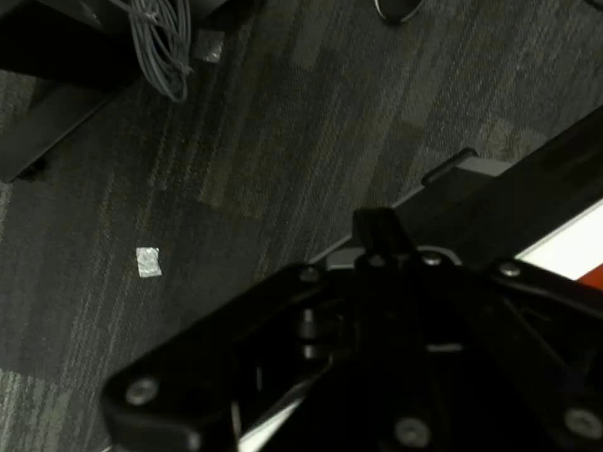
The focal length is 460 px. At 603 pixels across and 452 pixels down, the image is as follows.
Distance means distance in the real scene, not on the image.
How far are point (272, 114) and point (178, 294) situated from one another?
41.8 cm

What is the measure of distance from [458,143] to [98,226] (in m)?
0.752

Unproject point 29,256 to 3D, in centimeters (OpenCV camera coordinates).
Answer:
(-55.5, 6.2, 95.8)

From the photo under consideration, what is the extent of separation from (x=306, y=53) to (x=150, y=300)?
0.593 m

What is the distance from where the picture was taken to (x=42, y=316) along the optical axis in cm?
96.8

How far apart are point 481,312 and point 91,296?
995mm

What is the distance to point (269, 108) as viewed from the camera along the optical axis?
3.028ft

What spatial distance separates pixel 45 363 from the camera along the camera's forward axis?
38.38 inches

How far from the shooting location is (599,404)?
6.9 centimetres

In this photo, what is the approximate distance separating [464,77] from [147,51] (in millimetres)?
601

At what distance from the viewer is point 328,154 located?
0.933 meters

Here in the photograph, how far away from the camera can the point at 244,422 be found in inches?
3.46

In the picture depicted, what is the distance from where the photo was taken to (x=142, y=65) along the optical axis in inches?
32.79

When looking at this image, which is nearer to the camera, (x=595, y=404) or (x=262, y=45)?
(x=595, y=404)

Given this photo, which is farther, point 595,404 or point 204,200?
point 204,200

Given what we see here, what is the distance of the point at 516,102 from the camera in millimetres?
914

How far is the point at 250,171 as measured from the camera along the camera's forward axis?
0.937 m

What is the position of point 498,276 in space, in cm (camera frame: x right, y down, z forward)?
(5.0, 1.3, 11.6)

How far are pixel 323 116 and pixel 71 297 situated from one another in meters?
0.636

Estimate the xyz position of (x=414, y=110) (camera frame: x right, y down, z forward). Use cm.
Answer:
(22.6, -23.3, 91.9)
